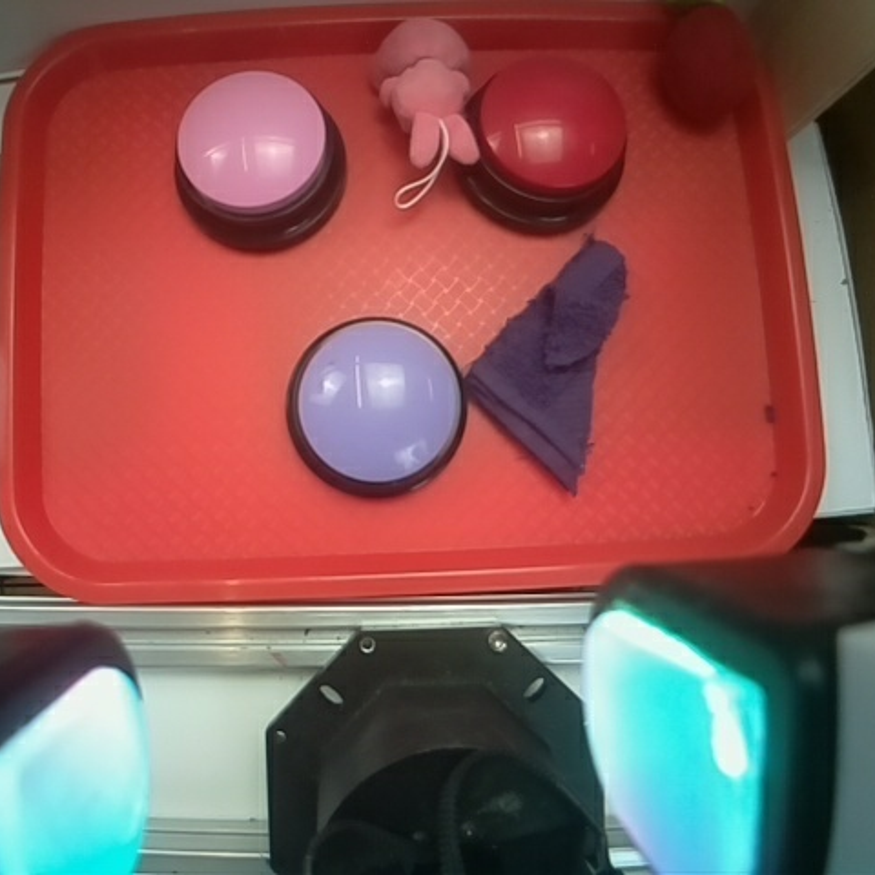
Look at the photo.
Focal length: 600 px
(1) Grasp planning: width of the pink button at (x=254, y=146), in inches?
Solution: 2.8
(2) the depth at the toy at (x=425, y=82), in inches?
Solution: 10.9
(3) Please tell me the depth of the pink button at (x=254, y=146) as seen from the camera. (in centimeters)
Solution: 27.5
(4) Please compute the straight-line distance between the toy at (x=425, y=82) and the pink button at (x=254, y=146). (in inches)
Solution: 3.4
